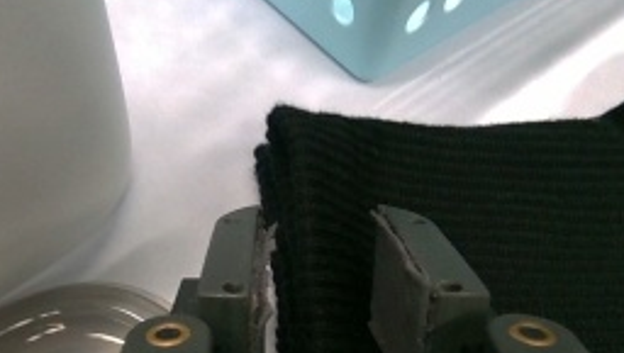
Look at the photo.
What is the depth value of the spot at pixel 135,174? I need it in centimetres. Depth: 14 centimeters.
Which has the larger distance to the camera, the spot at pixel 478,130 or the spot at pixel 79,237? That would be the spot at pixel 478,130.
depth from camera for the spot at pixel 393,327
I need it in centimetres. The depth is 9 centimeters.
